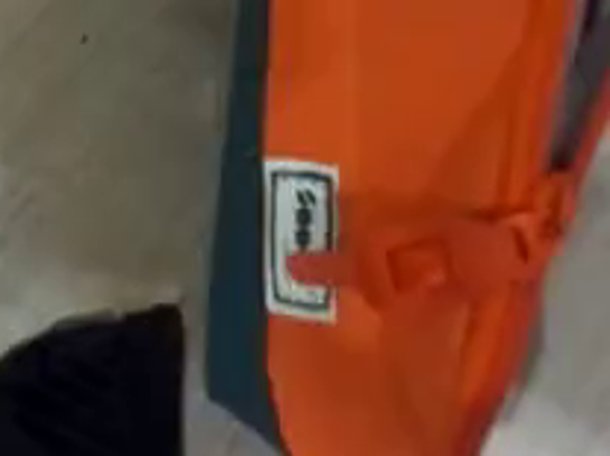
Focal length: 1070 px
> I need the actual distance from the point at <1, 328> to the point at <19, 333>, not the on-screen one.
About 0.2 in.
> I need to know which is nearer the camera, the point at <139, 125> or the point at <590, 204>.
The point at <139, 125>.
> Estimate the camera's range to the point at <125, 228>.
About 11.0 in.
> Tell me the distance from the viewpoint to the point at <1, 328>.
About 10.6 in.
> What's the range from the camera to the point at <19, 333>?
About 10.7 in.
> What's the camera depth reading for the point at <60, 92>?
About 10.7 in.
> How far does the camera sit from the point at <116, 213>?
About 11.0 in.
